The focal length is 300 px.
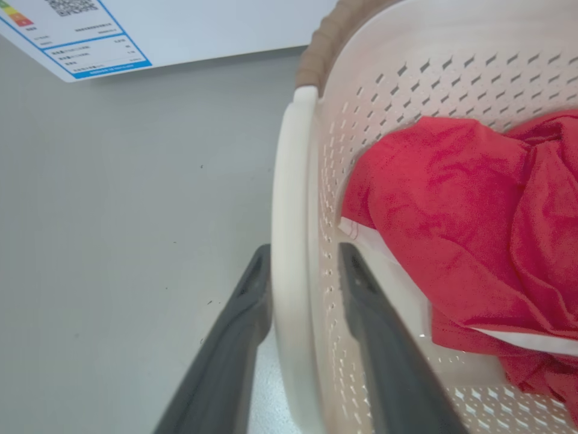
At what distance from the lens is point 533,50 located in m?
0.167

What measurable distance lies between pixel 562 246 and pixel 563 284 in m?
0.025

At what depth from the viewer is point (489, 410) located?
0.173 metres

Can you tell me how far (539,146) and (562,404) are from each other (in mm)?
174

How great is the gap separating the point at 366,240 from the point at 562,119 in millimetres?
171

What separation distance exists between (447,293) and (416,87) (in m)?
0.138

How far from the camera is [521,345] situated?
16.8cm

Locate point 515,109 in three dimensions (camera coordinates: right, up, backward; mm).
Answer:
(170, 81, -206)

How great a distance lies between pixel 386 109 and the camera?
19.7 centimetres

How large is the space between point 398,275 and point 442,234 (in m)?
0.052

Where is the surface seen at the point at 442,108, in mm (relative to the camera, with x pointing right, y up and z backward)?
(111, 79, -207)

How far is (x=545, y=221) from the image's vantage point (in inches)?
7.04

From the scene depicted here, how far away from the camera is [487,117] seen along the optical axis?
0.214 meters

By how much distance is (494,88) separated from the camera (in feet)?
0.633

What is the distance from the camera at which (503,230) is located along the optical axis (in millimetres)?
193

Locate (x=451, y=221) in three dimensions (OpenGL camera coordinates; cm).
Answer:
(11.4, -0.3, -19.7)

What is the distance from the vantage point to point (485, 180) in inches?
7.85

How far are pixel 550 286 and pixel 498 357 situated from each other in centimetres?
6.6
